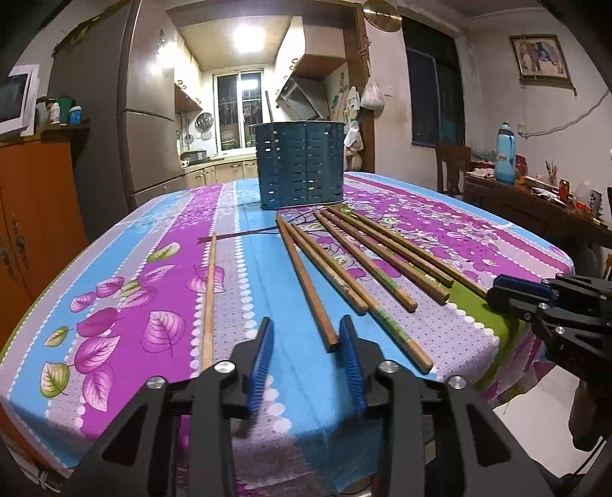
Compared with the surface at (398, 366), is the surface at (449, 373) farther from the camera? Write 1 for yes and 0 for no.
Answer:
1
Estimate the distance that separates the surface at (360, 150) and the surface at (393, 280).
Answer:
163.5 cm.
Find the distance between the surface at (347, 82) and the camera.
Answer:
153.7 cm.
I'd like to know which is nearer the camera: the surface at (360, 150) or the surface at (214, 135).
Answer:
The surface at (360, 150).
